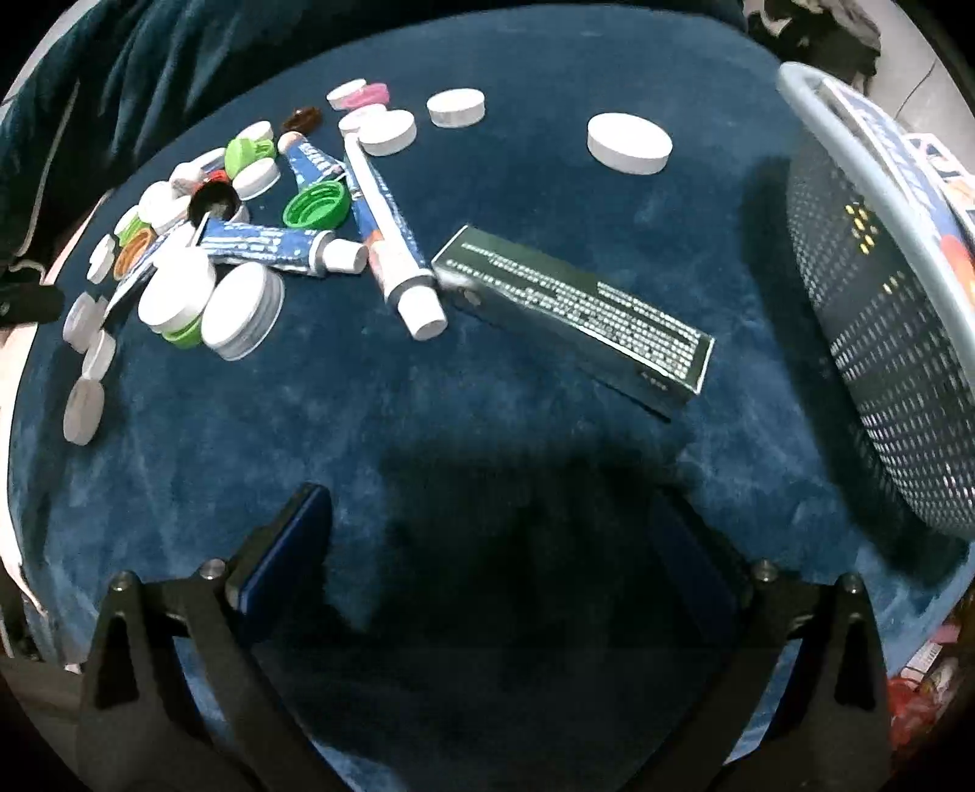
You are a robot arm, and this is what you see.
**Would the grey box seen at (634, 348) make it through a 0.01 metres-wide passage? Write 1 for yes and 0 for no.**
0

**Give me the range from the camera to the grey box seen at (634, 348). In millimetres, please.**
88 millimetres

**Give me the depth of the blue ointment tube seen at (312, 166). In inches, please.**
6 inches

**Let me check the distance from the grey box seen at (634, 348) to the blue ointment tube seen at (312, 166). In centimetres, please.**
18 centimetres

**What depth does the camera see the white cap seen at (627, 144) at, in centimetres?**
14 centimetres

